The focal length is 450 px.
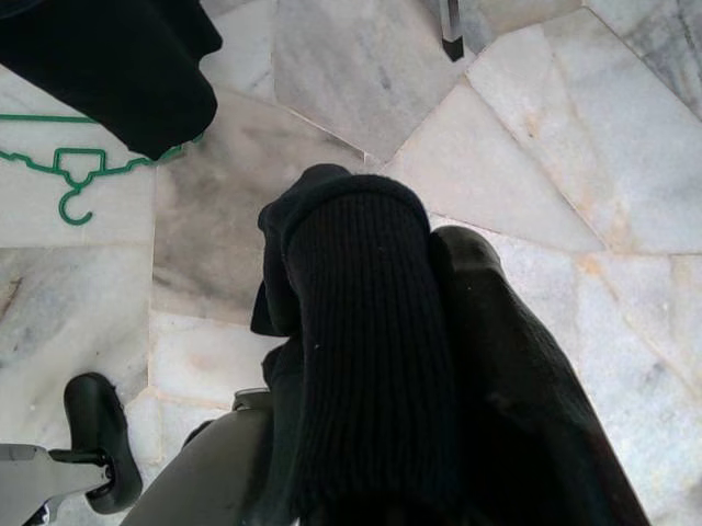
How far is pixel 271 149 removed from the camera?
662 millimetres

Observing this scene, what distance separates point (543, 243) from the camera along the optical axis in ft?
2.175

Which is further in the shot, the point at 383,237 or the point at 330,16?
the point at 330,16

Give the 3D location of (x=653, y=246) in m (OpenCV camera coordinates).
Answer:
(0.456, -0.018, 0.668)

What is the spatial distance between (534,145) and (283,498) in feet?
2.273

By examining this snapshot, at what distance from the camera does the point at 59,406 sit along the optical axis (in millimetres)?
623

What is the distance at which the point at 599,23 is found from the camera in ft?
2.274

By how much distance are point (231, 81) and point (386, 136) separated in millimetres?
248

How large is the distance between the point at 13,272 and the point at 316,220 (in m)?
0.743

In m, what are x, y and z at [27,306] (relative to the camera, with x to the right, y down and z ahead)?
(-0.464, 0.070, 0.633)

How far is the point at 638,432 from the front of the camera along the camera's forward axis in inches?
25.60

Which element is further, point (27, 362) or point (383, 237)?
point (27, 362)

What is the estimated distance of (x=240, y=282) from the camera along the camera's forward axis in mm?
642

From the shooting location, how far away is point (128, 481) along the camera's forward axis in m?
0.596

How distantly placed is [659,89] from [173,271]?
790 mm

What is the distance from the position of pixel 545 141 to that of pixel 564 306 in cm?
25.0

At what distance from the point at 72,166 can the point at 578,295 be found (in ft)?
2.536

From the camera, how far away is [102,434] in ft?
1.945

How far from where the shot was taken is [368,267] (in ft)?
0.208

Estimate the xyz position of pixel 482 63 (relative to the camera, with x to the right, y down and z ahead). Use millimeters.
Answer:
(201, -300, 681)

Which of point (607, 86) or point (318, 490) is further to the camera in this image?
point (607, 86)
